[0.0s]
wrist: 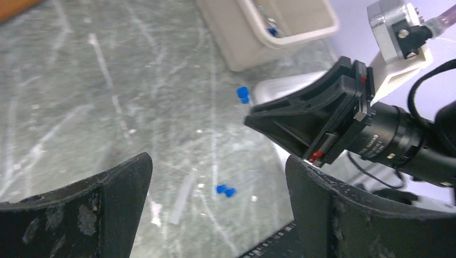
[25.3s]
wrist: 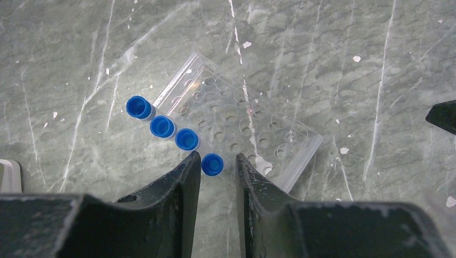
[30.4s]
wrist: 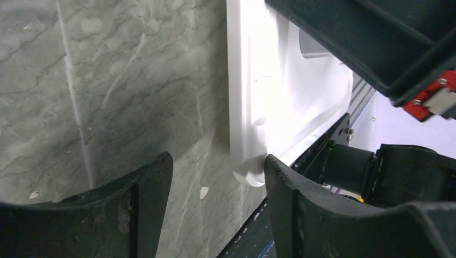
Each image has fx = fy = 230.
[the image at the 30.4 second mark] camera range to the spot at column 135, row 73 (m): 0.13
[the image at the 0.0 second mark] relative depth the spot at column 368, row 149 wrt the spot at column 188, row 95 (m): -0.21
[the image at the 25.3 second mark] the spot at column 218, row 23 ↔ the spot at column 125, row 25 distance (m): 0.10
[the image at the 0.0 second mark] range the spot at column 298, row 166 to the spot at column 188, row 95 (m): 0.33
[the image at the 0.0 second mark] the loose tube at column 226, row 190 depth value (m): 0.40
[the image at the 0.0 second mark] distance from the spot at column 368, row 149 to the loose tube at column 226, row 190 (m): 0.25
